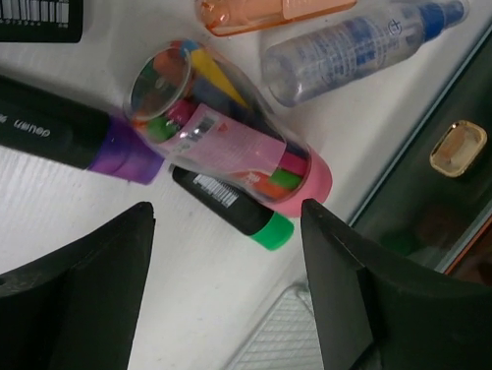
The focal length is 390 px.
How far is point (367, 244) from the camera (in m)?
0.097
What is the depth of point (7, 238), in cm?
17.8
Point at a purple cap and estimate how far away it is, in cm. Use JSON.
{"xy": [124, 157], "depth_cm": 16.9}
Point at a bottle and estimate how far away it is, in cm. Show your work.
Location: (311, 64)
Opposite edges: (356, 17), (376, 70)
Apparent size = sqrt((376 - 356)^2 + (70 - 17)^2) = 57 px
True size ≈ 2.8 cm
Distance = focal length * true size / apparent size = 390 * 2.8 / 57 = 19.2 cm
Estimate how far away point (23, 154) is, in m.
0.162
